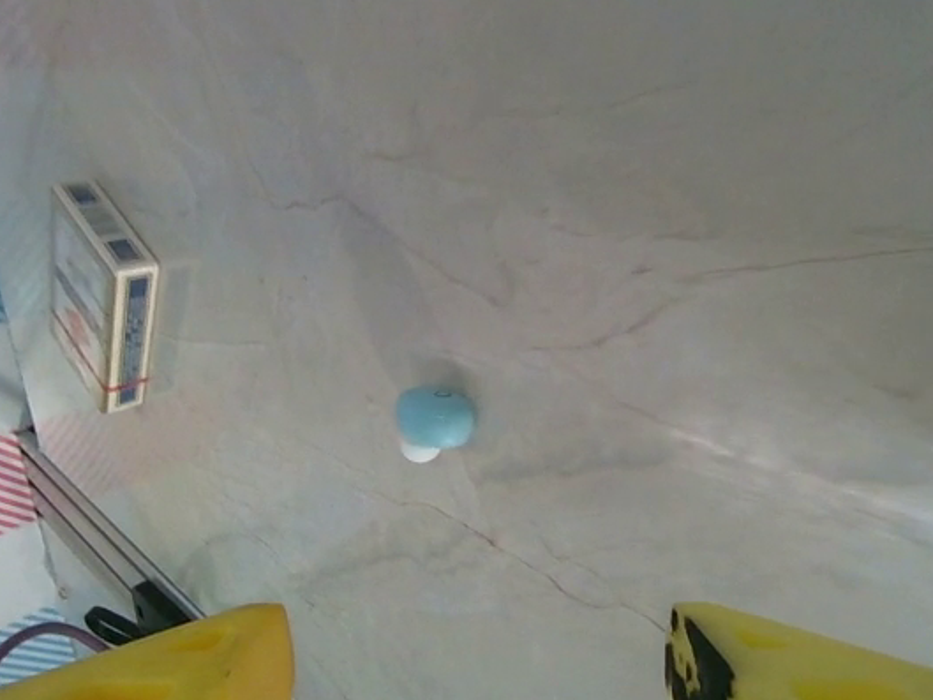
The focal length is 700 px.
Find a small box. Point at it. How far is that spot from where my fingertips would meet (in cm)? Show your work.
Where the fingertips would meet: pixel (477, 639), depth ≈ 9.3 cm
Small box: pixel (104, 274), depth ≈ 27.4 cm
Ahead = object depth − fingertip depth = 27.4 − 9.3 = 18.1 cm
Right of the fingertips ≈ -14.5 cm
Down from the fingertips ≈ -7.6 cm
Straight-line distance = √(ahead² + right² + down²) = √(18.1² + (-14.5)² + (-7.6)²) = 24.4 cm
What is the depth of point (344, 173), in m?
0.186
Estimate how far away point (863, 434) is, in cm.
11.6
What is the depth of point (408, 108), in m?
0.164
